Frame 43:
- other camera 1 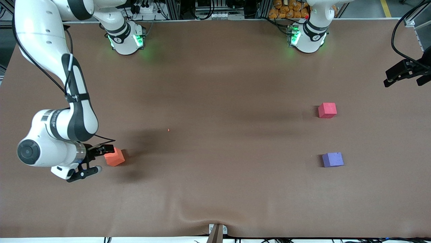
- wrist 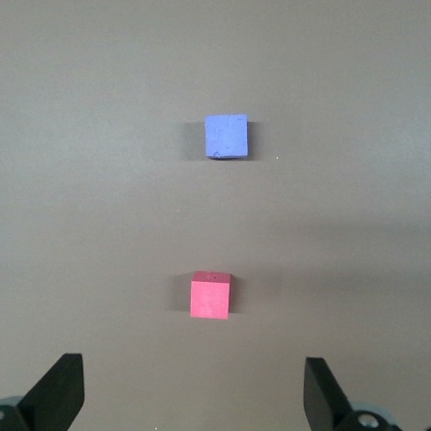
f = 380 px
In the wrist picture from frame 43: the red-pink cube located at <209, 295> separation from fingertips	425 mm
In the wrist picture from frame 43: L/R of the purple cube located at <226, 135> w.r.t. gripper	right
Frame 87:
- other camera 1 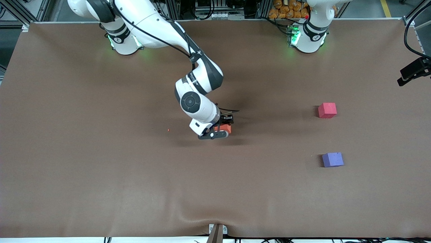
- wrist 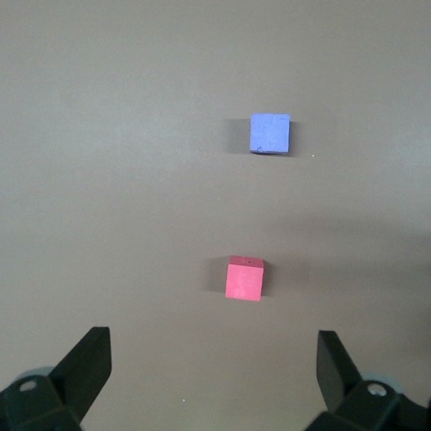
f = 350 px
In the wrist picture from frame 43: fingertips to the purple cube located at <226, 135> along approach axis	397 mm
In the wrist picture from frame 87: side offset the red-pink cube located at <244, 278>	right by 22 mm
